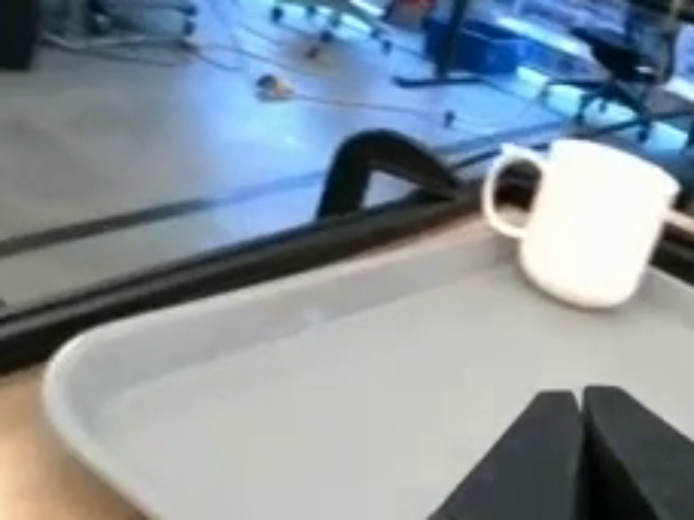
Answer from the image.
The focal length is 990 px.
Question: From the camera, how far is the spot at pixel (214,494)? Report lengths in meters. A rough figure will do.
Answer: Its depth is about 0.38 m.

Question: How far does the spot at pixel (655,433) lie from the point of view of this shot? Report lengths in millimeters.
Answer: The camera is 89 mm from the spot at pixel (655,433).

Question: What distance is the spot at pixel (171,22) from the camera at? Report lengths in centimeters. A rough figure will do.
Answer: The camera is 474 cm from the spot at pixel (171,22).

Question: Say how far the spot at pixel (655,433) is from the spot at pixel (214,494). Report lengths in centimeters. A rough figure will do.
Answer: I'd say 31 cm.

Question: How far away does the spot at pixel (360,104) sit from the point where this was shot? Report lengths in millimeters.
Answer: Estimated at 4476 mm.

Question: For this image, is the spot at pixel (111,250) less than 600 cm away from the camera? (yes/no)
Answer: yes

